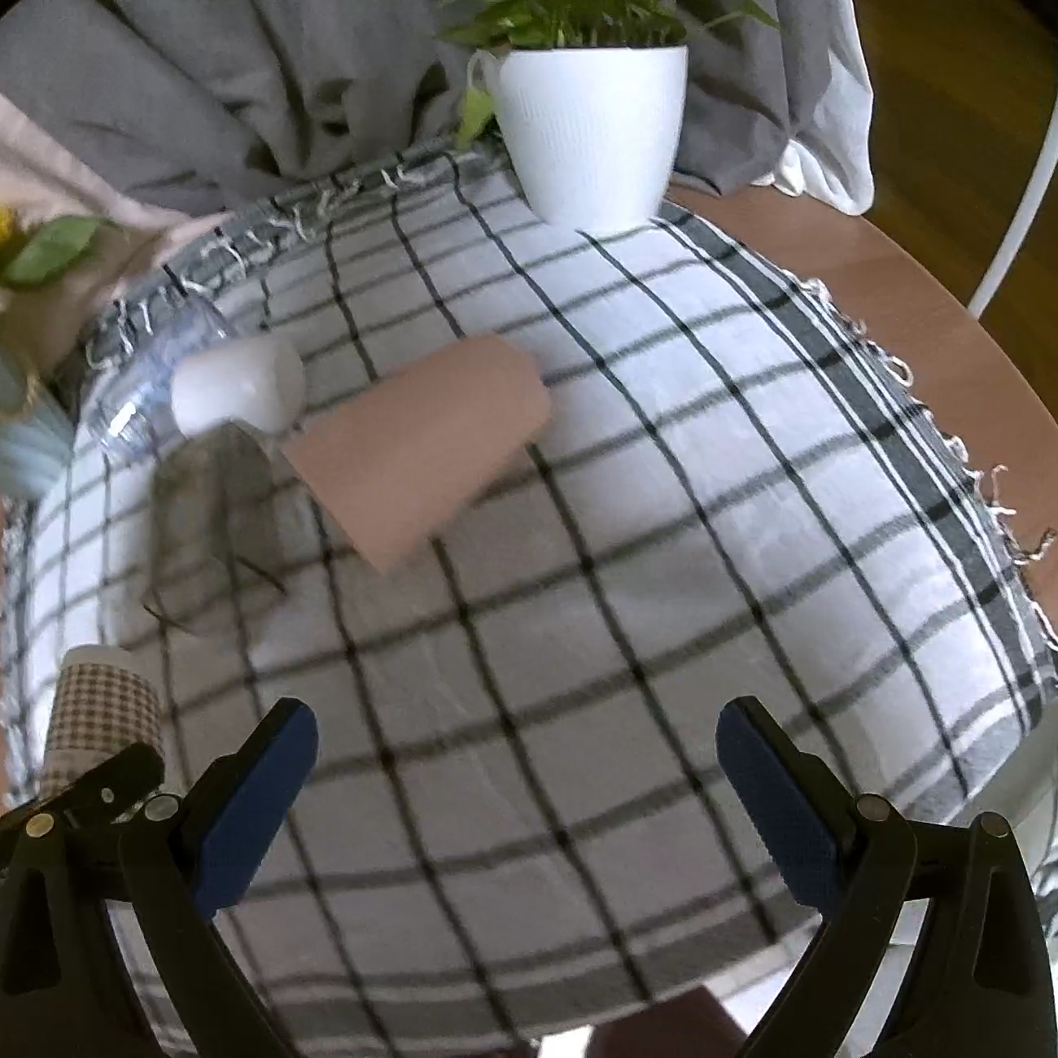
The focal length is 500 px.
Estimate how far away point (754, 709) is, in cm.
9.4
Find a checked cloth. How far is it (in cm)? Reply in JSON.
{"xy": [519, 842], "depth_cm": 18.1}
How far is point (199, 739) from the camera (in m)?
0.214
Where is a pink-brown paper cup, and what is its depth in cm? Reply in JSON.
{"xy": [393, 465], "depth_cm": 18.2}
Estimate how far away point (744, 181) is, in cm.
31.6
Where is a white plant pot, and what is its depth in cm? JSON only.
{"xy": [579, 174], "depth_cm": 26.5}
